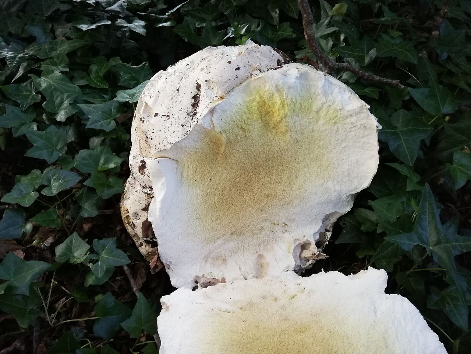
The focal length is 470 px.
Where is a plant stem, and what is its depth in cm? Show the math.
Pixel: (75, 320)
Endpoints: (52, 326), (99, 317)
Span in pixels = sqrt((99 - 52)**2 + (326 - 317)**2) = 48 px
Real span ~ 4.8 cm
Depth = focal length * real span / span in pixels = 470 * 4.8 / 48 = 47.0 cm
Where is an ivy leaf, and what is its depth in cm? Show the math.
Pixel: (404, 135)
Endpoints: (397, 111), (412, 163)
Span in pixels = sqrt((412 - 397)**2 + (163 - 111)**2) = 54 px
Real span ~ 5.5 cm
Depth = focal length * real span / span in pixels = 470 * 5.5 / 54 = 47.9 cm
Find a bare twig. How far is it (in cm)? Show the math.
Pixel: (131, 280)
Endpoints: (124, 264), (138, 297)
Span in pixels = sqrt((138 - 124)**2 + (297 - 264)**2) = 36 px
Real span ~ 3.8 cm
Depth = focal length * real span / span in pixels = 470 * 3.8 / 36 = 49.6 cm
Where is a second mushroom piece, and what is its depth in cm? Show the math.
Pixel: (259, 176)
Endpoints: (161, 259), (356, 95)
Span in pixels = sqrt((356 - 161)**2 + (259 - 95)**2) = 255 px
Real span ~ 23.7 cm
Depth = focal length * real span / span in pixels = 470 * 23.7 / 255 = 43.7 cm
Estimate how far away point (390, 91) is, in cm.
50.2
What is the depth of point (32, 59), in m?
0.576
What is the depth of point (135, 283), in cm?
50.5
